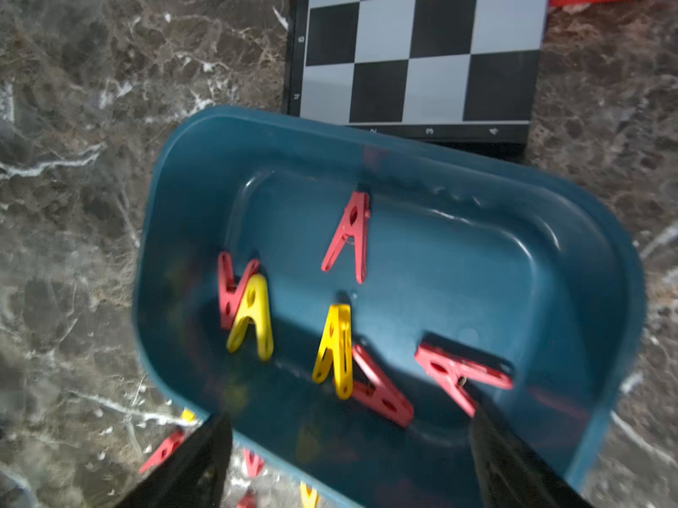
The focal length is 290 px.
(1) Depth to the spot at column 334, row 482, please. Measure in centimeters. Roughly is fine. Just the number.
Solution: 15
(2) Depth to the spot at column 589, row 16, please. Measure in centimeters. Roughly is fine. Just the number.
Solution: 16
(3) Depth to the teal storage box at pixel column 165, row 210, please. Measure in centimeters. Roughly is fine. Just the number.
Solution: 18
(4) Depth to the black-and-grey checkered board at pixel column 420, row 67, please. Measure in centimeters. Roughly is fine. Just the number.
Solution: 16
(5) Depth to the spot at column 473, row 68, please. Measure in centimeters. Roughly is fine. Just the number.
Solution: 15
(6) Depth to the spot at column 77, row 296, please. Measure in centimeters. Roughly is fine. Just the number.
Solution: 31
